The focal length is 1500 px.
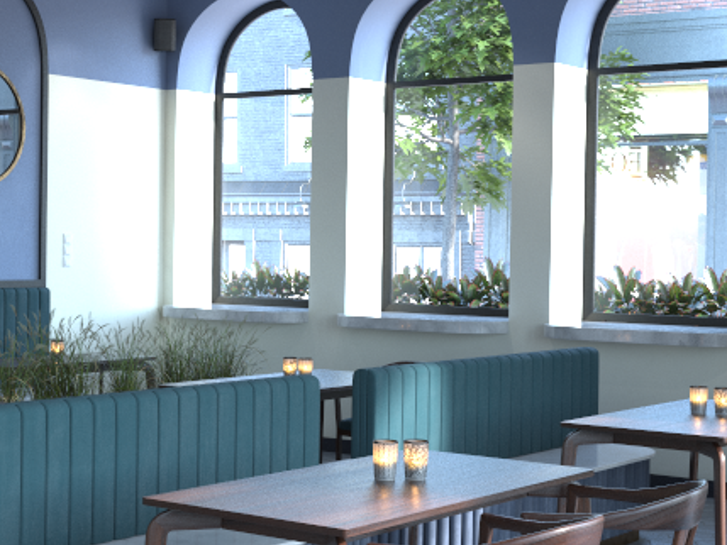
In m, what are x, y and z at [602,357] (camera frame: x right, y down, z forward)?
(1.49, 0.54, 9.66)

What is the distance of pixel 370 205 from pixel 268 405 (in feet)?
17.4

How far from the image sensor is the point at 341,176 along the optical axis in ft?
35.2

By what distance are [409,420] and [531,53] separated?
3.97 meters

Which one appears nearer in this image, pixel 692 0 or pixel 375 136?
pixel 692 0

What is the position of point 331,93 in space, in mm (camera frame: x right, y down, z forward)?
(-236, -1280, 10789)

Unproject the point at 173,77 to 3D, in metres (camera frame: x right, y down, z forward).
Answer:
(-1.48, -1.52, 11.61)

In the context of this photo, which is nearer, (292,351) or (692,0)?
(692,0)

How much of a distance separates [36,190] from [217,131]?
6.38ft

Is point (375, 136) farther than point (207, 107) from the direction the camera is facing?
No

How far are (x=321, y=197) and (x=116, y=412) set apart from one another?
588 centimetres

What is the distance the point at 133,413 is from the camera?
16.9 feet

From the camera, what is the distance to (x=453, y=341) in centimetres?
1025

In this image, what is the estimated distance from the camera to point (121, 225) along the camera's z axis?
11.3 metres

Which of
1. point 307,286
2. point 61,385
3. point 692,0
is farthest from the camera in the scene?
point 307,286

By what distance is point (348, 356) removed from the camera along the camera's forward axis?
10717 millimetres

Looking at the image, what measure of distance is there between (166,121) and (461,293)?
8.98ft

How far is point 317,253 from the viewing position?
10.9 meters

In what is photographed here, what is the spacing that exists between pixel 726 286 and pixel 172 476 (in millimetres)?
5354

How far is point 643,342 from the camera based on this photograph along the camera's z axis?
362 inches

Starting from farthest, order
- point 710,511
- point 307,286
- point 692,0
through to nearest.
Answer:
point 307,286 → point 692,0 → point 710,511

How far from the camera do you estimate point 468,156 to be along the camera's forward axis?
1075 cm

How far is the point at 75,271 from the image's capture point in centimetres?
1087
